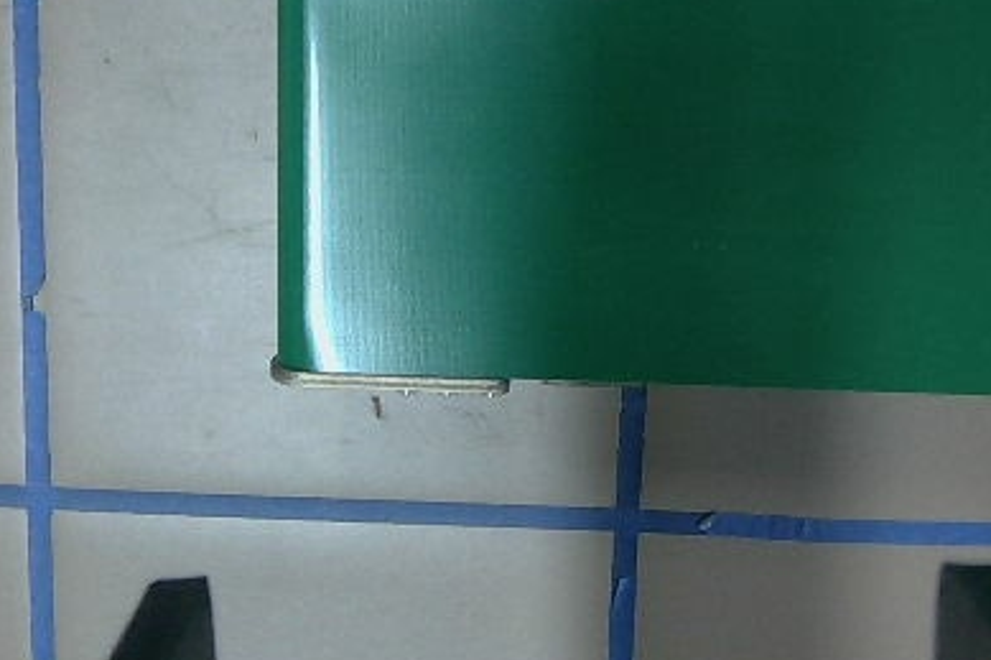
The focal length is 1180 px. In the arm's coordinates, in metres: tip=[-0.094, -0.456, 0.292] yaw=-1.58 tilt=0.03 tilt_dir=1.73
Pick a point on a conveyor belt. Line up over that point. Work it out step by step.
Conveyor belt: pixel (773, 156)
Going straight down, the gripper lands at: (535, 266)
Offset right in the image ≈ 0.077 m
Offset up in the image ≈ 0.036 m
Image right, in the arm's axes = (cos(yaw), sin(yaw)) = (cos(-1.58), sin(-1.58)) = (-0.009, -1.000)
Image up, in the arm's axes = (-sin(yaw), cos(yaw)) = (1.000, -0.009)
Move = offset right × image right + offset up × image up = 0.077 × (-0.009, -1.000) + 0.036 × (1.000, -0.009) = (0.035, -0.077) m
Goal = tip + move = (-0.094, -0.456) + (0.035, -0.077) = (-0.059, -0.533) m
Length of the move = √(0.035² + (-0.077)²) = 0.085 m
Lined up already (within 0.02 m)? 0.085 ≥ 0.02, so no
